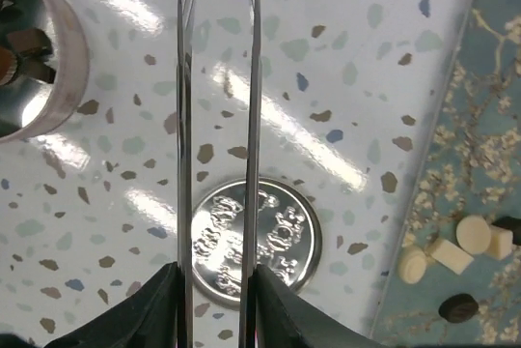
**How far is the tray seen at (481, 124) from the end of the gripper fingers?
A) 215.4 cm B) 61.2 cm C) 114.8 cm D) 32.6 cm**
D

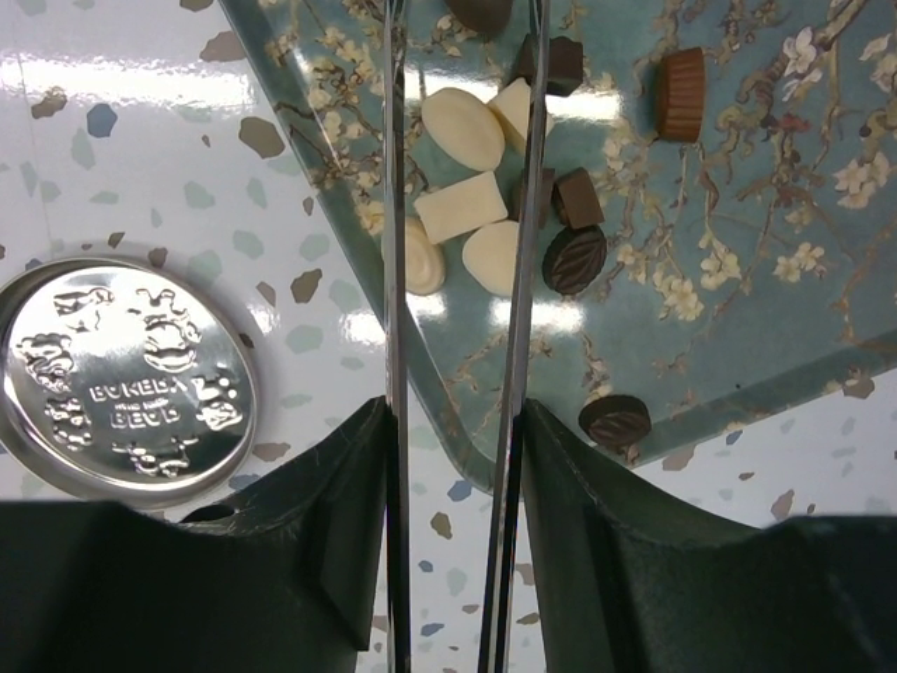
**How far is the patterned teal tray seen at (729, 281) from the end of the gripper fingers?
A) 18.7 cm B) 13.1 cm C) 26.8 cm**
A

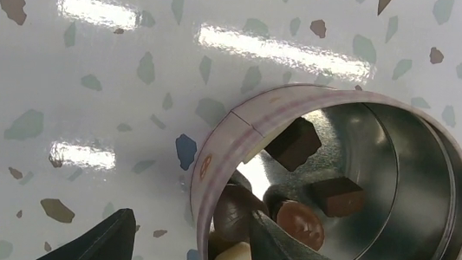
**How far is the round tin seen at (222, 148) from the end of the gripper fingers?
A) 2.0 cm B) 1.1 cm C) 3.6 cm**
C

